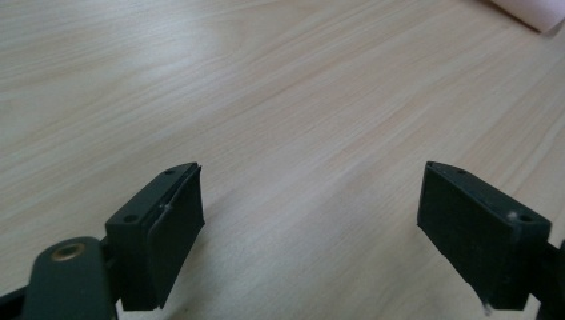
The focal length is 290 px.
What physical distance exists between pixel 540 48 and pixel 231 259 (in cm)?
25.9

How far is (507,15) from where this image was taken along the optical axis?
230 millimetres

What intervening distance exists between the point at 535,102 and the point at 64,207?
25.5cm

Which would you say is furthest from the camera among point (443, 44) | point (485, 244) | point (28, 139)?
point (443, 44)

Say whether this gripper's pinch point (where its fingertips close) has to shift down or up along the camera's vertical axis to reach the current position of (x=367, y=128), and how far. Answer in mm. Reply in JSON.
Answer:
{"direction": "up", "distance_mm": 24}

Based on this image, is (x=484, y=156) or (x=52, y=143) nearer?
(x=52, y=143)

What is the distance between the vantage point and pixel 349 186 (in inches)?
5.24

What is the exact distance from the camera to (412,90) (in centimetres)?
17.1

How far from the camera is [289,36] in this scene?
0.600 ft

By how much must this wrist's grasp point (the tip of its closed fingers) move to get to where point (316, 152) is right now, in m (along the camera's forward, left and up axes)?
(0.027, -0.007, 0.011)

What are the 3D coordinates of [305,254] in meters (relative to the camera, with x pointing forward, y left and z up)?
(0.115, -0.009, -0.037)

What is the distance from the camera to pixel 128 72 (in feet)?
0.494

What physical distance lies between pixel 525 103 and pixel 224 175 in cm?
18.6

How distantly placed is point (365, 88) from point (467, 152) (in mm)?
64

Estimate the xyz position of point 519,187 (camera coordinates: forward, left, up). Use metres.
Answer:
(0.143, -0.118, -0.013)

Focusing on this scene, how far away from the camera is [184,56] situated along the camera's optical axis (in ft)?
0.531

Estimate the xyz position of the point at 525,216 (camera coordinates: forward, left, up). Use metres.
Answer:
(0.064, -0.054, -0.013)

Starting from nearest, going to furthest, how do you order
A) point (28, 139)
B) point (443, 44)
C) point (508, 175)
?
1. point (28, 139)
2. point (508, 175)
3. point (443, 44)

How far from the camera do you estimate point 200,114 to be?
143 mm

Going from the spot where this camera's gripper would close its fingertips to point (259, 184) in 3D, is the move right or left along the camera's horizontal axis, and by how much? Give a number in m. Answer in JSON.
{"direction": "left", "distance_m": 0.020}

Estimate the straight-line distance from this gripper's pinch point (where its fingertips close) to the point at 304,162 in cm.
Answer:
2.4

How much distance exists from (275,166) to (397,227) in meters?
0.060

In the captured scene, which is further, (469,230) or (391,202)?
(391,202)

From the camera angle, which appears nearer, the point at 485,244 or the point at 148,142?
the point at 485,244

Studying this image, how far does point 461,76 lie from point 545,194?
0.271 ft

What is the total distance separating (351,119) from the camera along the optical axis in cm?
15.4

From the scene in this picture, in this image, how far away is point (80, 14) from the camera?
169 millimetres
